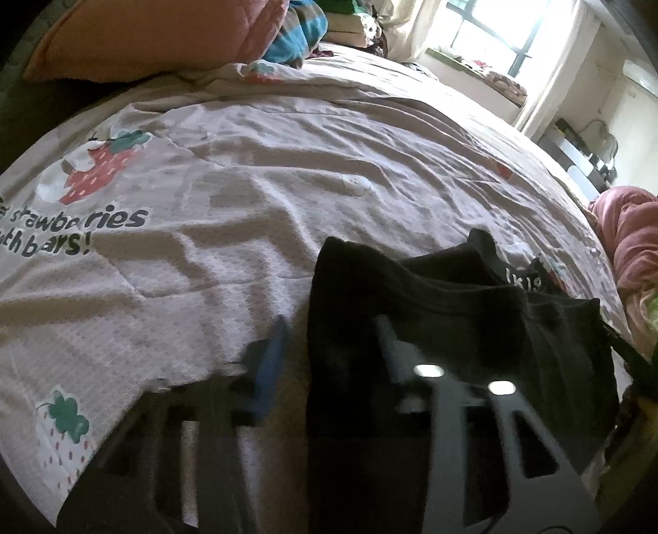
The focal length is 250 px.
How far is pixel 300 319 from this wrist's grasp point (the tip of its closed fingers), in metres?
0.019

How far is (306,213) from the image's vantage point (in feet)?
0.606

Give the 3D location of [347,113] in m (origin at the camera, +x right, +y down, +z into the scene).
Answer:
(0.027, -0.208, 0.310)

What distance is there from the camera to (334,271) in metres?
0.144

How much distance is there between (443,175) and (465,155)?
0.129 m

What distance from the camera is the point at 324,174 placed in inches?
8.39

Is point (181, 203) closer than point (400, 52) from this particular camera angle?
Yes

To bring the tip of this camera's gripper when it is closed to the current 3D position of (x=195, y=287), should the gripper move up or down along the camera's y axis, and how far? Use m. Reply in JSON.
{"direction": "up", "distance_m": 0.020}

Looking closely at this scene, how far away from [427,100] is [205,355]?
33.06 inches

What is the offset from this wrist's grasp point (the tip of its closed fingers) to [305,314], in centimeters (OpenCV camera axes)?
(-1.3, -0.5, 1.4)

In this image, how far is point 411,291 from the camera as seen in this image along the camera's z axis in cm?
14.7

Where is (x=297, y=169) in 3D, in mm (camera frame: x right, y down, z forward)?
(-26, -79, 206)

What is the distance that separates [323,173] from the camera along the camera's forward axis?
0.213 metres

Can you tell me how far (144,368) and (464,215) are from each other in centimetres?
31.0

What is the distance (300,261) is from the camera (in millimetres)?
162

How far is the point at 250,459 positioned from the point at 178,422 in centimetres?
6.4

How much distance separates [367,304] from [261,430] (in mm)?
88

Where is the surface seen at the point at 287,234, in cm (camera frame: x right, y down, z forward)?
(-2.7, -1.8, 16.7)

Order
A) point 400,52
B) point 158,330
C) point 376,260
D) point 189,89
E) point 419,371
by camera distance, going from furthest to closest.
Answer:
point 400,52, point 189,89, point 376,260, point 158,330, point 419,371

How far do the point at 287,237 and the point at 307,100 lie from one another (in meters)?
0.250

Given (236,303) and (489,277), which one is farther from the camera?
(489,277)

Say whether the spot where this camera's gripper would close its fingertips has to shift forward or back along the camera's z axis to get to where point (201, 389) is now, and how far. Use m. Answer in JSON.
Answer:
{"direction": "back", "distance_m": 0.066}

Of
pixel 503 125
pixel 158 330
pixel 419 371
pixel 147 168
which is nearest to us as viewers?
pixel 419 371

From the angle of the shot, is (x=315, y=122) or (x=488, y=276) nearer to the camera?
(x=488, y=276)

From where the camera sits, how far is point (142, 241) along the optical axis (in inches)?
5.16

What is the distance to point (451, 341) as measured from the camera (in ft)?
0.452

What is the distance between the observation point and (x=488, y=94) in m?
1.821
